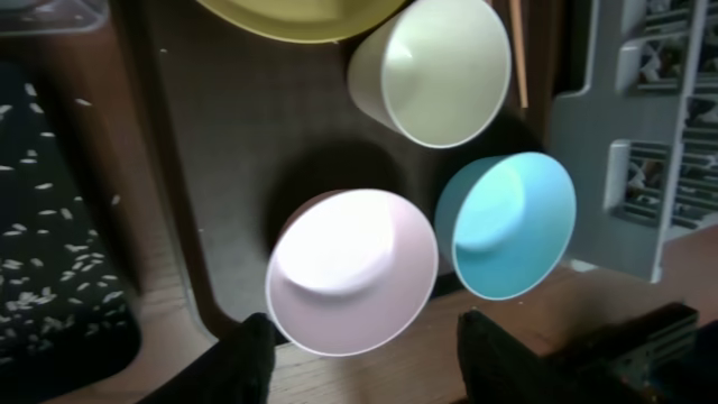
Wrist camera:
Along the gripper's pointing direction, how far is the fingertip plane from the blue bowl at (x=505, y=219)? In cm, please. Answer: 22.3cm.
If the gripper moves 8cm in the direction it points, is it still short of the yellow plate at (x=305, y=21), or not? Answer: Yes.
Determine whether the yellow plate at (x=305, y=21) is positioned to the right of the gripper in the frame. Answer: No.
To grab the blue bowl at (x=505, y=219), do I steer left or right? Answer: That's right.
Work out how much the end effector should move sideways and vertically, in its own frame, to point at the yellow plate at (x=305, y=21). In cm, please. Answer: Move 3.5cm to the left and 7.4cm up.
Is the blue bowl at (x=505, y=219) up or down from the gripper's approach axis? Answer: Move the gripper down.
